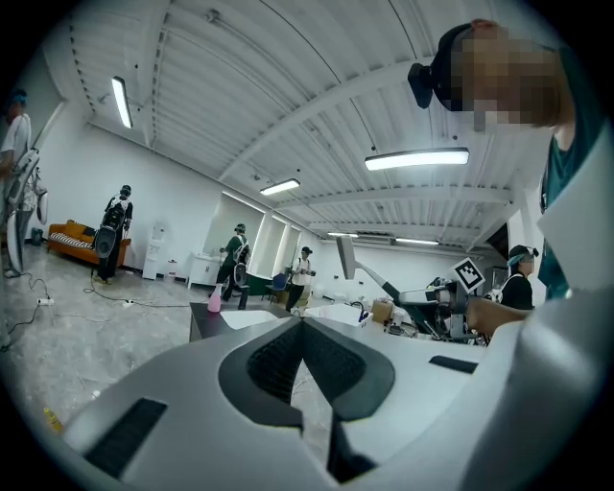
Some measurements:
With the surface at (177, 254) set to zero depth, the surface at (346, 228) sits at 1.85 meters.
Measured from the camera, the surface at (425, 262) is 3.94 meters away.
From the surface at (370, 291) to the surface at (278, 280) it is 3.23 meters.
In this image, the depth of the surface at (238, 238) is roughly 2.81 meters.
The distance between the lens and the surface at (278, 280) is 3.85 meters.
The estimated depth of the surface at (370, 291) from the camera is 4.73 meters.
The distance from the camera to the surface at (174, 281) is 2.57 meters.
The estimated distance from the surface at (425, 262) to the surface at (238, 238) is 5.48 meters.
